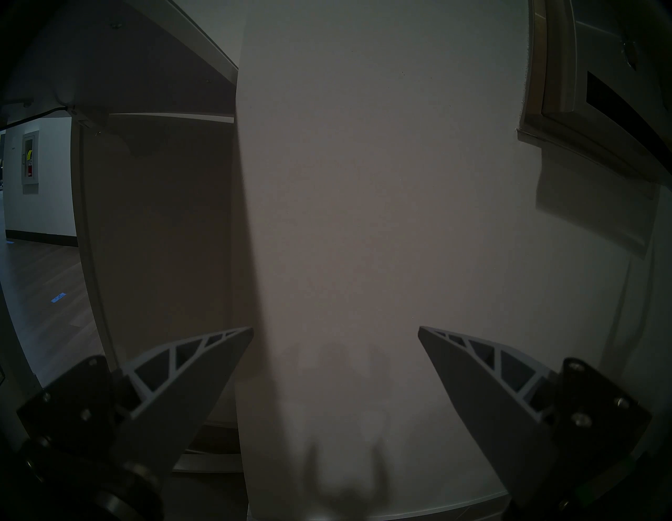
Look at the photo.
Distance of point column 405, row 198 from the lens (centimeters)? Tell me briefly. The depth is 24.4 cm.
Distance of the bare wall at column 363, row 182 from the lens (centimeters)? Tell me briefly. The depth is 23.7 cm.
Distance of point column 271, row 72 from the lens (centimeters)? Tell me briefly. The depth is 20.5 cm.
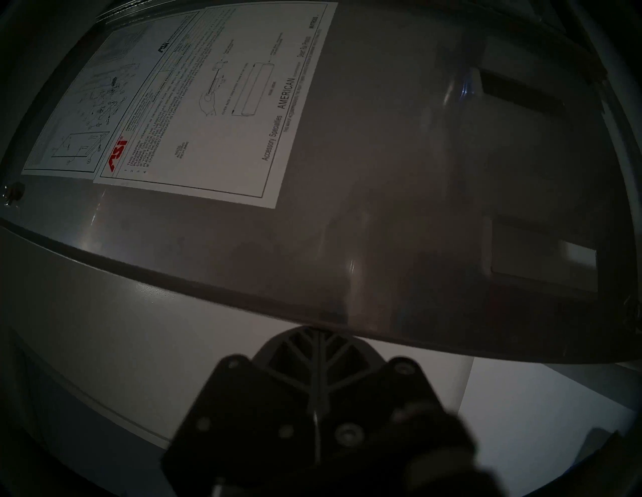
Distance of point column 361, row 357 from the lens (centimeters)? Tell me briefly. The depth is 8.6 cm.
Distance of point column 499, row 369 from the lens (centimeters)? Tell me briefly. The depth is 34.4 cm.
Distance of point column 99, row 362 from the lens (centimeters)? Tell me briefly. The depth is 49.1 cm.
